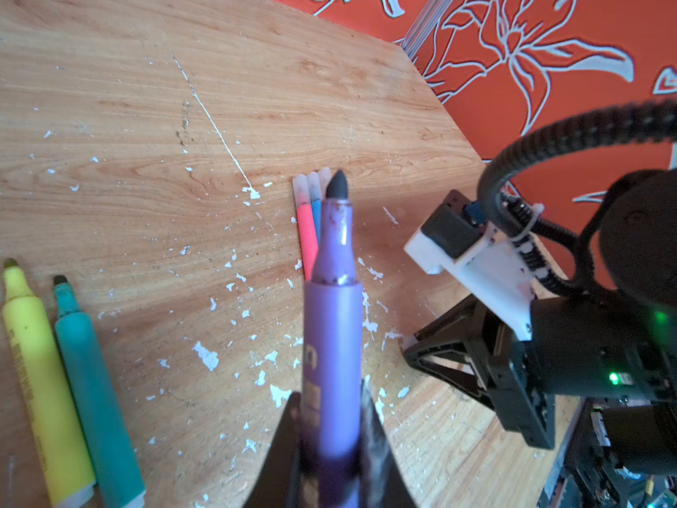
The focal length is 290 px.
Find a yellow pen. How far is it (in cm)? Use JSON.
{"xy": [67, 466], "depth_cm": 13.0}
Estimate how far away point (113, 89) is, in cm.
24.9
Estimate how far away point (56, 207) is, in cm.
18.6
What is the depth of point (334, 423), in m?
0.066
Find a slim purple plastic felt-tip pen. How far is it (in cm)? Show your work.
Location: (331, 343)
Edge pixels: (304, 338), (361, 339)
Apparent size = √((361 - 304)² + (339 - 338)²) = 57 px
Physical size ≈ 1.4 cm
Depth = focal length × physical size / apparent size = 290 × 1.4 / 57 = 7.1 cm
